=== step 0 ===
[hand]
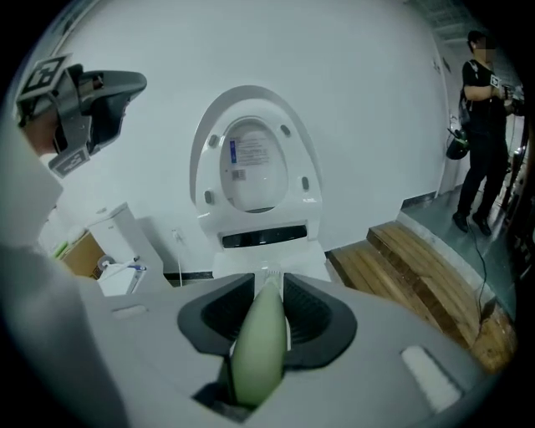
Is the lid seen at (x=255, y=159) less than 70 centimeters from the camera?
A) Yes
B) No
A
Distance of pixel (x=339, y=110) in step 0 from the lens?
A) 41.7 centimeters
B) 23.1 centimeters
A
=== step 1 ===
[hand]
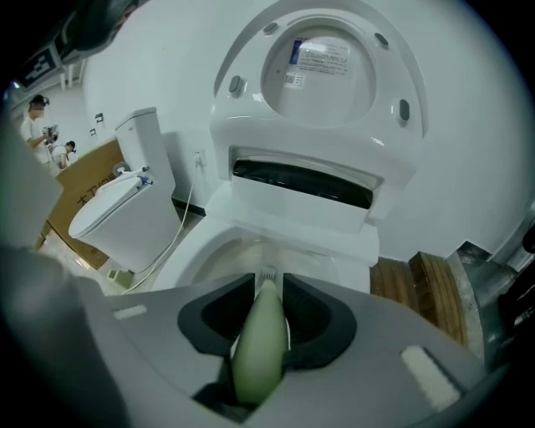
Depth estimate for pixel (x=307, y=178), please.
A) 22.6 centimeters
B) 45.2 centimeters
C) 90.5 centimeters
A
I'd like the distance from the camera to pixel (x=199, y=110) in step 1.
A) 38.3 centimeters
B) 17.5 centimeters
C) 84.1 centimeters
A
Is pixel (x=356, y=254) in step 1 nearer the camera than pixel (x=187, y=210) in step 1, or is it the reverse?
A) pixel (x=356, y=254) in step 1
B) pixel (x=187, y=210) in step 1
A
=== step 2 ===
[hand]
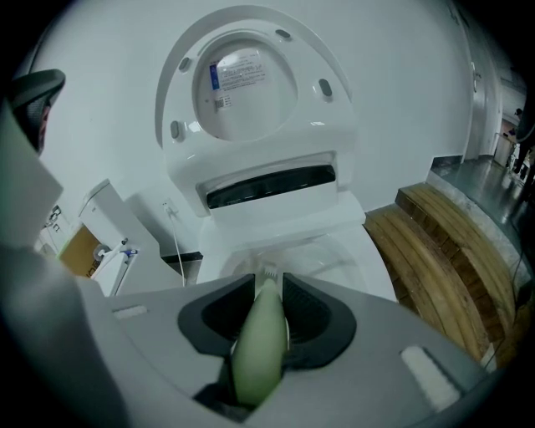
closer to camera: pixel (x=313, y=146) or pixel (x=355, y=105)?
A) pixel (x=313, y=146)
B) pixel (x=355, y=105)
A
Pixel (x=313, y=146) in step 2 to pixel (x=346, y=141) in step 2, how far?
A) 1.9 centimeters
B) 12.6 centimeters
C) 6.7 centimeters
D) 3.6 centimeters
C
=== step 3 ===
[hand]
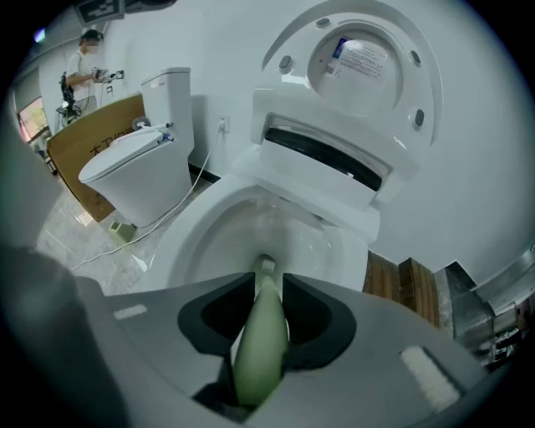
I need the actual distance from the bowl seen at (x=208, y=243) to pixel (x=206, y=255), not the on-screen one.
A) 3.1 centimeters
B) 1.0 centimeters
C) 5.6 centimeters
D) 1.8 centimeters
A
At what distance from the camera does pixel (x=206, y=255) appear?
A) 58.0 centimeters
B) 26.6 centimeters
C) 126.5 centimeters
B
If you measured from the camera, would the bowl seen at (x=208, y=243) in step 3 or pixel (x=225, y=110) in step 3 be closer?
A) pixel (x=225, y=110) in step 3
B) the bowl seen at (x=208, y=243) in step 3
B
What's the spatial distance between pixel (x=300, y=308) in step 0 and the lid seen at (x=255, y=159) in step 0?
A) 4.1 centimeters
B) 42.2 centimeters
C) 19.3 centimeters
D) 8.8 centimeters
B
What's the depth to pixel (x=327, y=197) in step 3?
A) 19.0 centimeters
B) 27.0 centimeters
B
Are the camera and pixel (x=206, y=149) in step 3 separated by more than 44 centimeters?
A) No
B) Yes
B
